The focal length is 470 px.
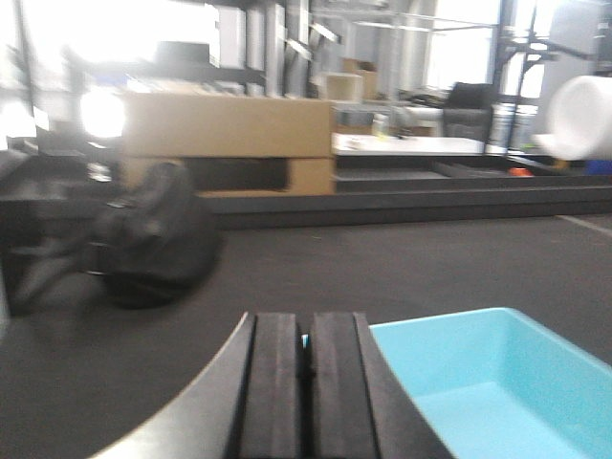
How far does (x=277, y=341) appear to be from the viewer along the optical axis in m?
0.099

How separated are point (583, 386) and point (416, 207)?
2.449 ft

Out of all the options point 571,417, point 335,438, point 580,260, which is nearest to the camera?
point 335,438

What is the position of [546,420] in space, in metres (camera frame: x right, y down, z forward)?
(0.269, 0.227, 0.509)

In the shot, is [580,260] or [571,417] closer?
[571,417]

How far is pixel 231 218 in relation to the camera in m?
1.111

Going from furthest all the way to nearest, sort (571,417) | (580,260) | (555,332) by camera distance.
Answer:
(580,260) → (555,332) → (571,417)

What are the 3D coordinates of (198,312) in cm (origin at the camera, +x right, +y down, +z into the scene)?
(-15.0, 16.0, 72.6)

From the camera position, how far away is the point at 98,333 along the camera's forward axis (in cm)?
66.8

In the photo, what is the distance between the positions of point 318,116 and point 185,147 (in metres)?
0.322

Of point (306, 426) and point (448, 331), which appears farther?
point (448, 331)

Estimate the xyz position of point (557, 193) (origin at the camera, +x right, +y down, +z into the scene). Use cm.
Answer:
(71.7, -4.1, 130.5)

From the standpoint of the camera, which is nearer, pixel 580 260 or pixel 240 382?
pixel 240 382

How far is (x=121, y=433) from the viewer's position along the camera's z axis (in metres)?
0.485

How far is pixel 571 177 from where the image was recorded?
1.400 meters

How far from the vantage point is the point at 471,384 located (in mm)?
565

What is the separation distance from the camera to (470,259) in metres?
0.981

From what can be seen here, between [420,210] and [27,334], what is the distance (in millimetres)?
901

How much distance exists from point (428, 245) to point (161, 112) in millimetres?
675

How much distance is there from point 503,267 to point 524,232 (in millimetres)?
273

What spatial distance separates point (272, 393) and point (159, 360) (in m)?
0.575

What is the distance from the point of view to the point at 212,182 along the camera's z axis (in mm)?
1156

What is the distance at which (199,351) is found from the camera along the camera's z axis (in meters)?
0.628
